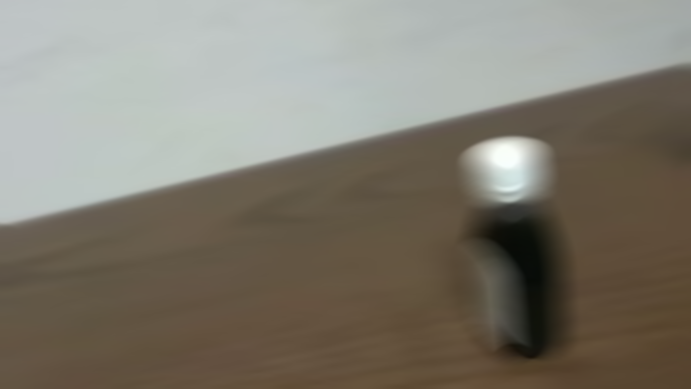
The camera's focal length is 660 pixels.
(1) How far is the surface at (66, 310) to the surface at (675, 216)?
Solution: 42.0 cm
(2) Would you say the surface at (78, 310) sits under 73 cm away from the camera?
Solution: yes
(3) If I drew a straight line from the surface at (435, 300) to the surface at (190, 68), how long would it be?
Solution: 31.2 cm
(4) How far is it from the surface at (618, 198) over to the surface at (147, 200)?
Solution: 40.1 cm
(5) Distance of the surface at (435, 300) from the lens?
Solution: 39.6 cm
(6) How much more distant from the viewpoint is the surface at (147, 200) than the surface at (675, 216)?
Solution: 19.3 cm
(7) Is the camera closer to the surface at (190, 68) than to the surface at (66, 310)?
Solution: no
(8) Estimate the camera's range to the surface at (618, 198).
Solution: 45.1 cm
